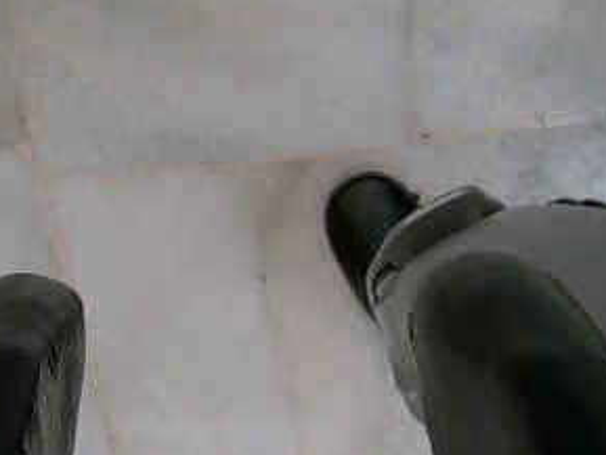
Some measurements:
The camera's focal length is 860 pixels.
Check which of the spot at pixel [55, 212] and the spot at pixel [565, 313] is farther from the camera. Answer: spot at pixel [55, 212]
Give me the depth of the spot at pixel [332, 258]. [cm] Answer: 61.9
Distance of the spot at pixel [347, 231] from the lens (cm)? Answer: 59.9
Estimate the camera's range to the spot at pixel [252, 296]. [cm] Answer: 62.0
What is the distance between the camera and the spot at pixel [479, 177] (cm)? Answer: 61.6
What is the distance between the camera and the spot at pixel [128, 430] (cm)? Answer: 63.6
